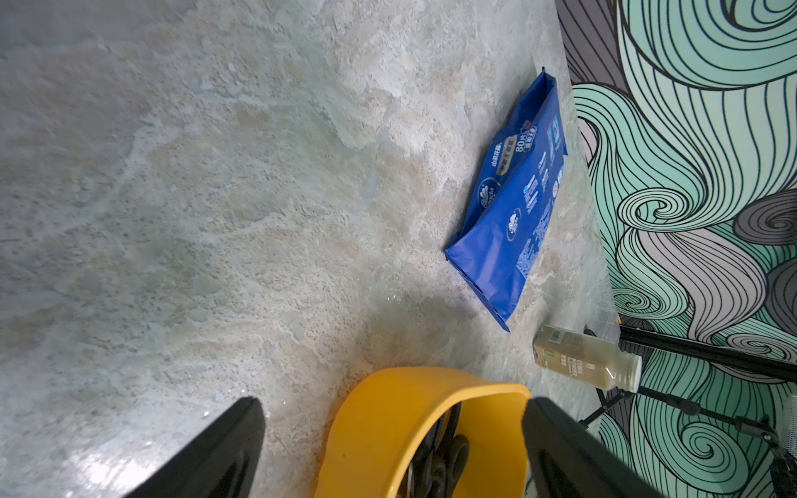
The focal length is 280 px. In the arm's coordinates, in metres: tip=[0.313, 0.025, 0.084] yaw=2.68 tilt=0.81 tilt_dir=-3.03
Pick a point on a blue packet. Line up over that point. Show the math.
Blue packet: pixel (494, 250)
Where the gripper would land: (298, 345)
Gap right in the image ≈ 0.162 m
Gap up in the image ≈ 0.043 m
Image right, in the arm's axes = (cos(yaw), sin(yaw)) = (cos(2.68), sin(2.68)) = (-0.895, 0.445)
Image up, in the arm's axes = (-sin(yaw), cos(yaw)) = (-0.445, -0.895)
Move = gap right * image right + gap up * image up = 0.162 * (-0.895, 0.445) + 0.043 * (-0.445, -0.895) = (-0.164, 0.034) m
Target = tip + move = (0.313, 0.025) + (-0.164, 0.034) = (0.149, 0.059) m
Distance to move = sqrt((-0.164)^2 + 0.034^2) = 0.167 m
Already lined up (within 0.02 m)? 0.167 >= 0.02, so no
